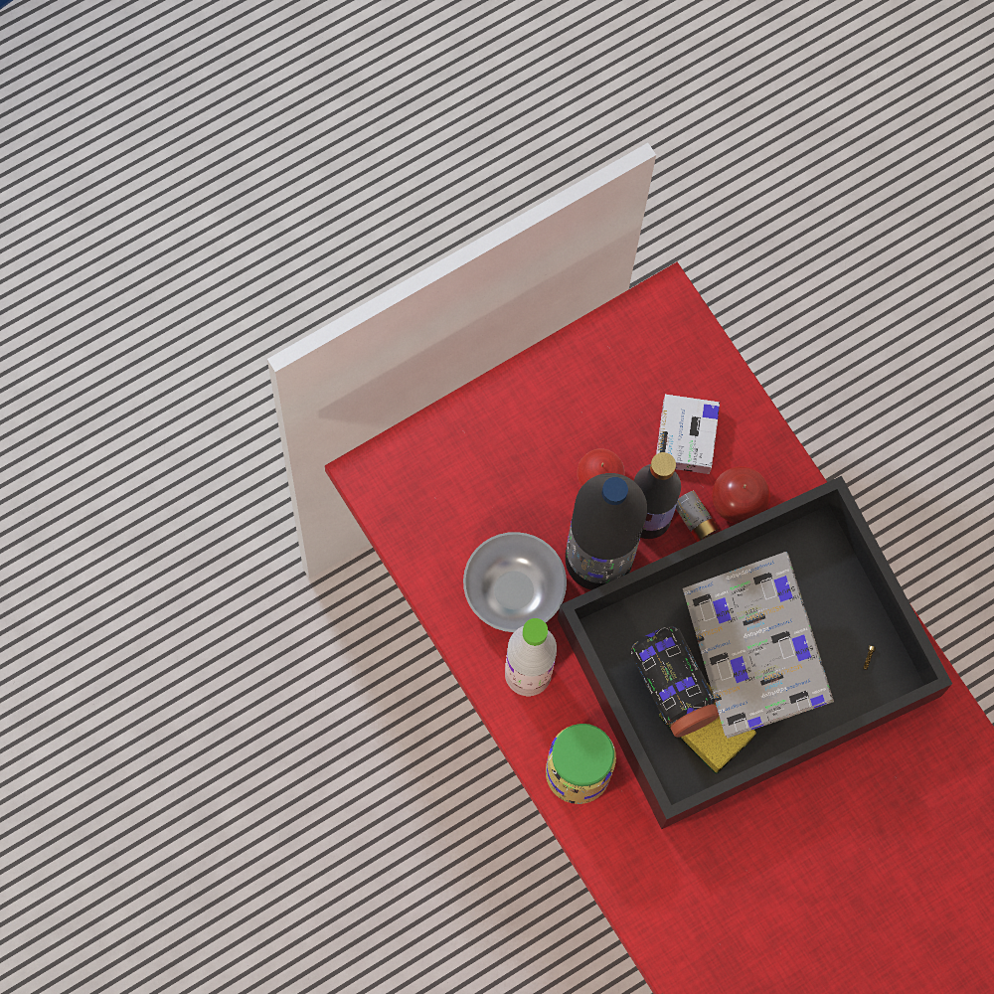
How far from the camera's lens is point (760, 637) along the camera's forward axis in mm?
3296

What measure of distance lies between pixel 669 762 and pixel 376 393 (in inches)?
26.54

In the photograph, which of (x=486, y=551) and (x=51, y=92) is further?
(x=51, y=92)

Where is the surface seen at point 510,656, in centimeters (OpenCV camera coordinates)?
(1.6, 19.5, 324.2)

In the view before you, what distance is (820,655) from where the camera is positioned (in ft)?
11.135

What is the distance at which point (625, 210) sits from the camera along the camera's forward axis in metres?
3.546

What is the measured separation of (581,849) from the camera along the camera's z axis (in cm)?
331.8

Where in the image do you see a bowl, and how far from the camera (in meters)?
(514, 580), 3.411 meters

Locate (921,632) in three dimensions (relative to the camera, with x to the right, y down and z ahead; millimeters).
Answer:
(534, 170, 3332)

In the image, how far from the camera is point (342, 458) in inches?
136.04

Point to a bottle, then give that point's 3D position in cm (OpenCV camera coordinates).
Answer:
[530,658], at (4.0, 19.6, 321.6)

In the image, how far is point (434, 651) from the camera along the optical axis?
426.7 centimetres

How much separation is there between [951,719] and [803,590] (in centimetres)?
24.8

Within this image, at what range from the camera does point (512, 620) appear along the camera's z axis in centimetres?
339.0

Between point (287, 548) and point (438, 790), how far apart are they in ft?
1.535

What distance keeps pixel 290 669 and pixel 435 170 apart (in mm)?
898

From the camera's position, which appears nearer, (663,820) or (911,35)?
(663,820)

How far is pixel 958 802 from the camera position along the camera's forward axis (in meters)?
3.348

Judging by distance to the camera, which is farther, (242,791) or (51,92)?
(51,92)
